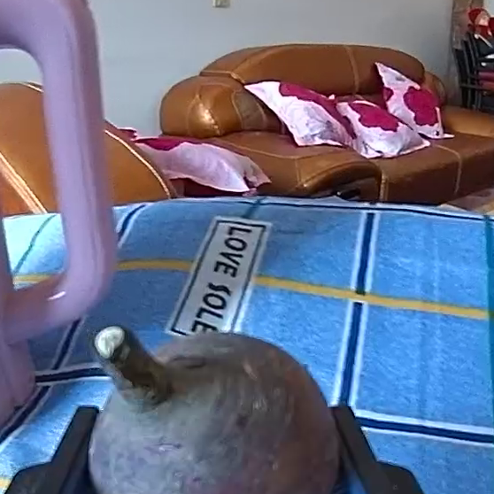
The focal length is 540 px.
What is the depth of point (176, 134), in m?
2.359
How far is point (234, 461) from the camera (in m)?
0.082
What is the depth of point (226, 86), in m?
2.287
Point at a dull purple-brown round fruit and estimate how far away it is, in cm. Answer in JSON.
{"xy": [216, 466], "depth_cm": 8.2}
